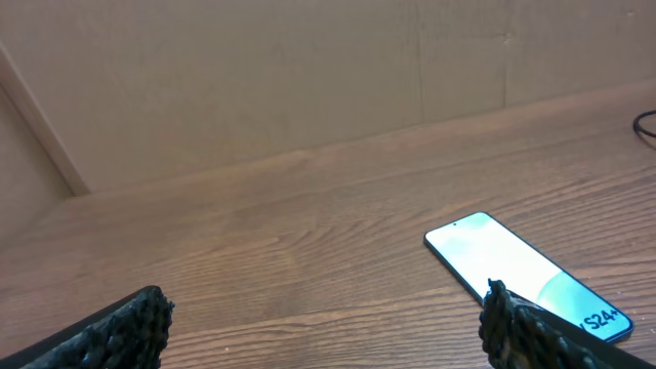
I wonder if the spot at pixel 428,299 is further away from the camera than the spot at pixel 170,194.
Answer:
No.
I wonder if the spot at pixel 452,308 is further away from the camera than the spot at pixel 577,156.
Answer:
No.
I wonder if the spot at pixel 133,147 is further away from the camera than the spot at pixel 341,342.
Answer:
Yes.
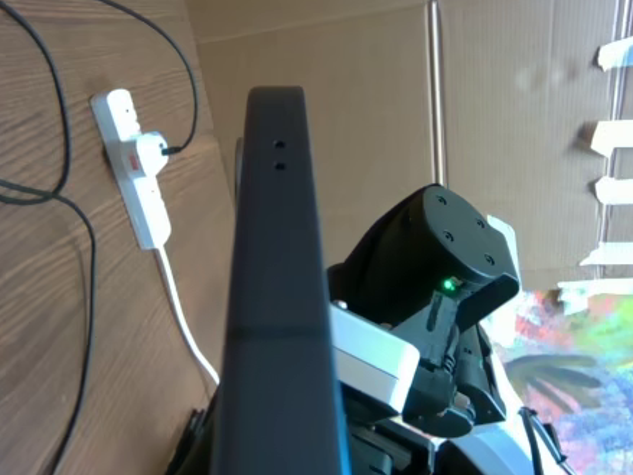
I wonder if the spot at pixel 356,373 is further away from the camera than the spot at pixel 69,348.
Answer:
No.
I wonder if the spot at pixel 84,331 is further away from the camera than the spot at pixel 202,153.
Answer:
No.
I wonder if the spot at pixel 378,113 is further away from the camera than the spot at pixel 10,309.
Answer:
Yes.
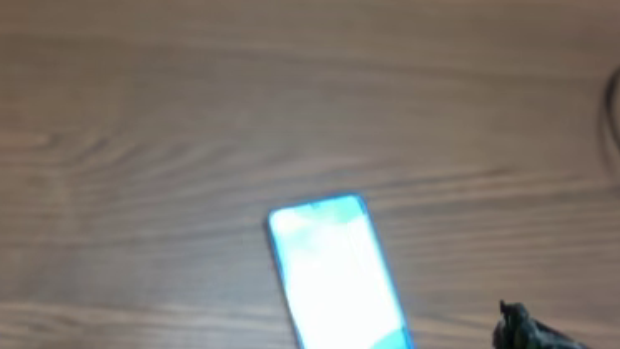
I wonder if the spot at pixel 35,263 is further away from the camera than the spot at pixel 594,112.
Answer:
No.
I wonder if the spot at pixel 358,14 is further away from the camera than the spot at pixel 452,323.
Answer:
Yes.
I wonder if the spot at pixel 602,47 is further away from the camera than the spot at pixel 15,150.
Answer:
Yes.
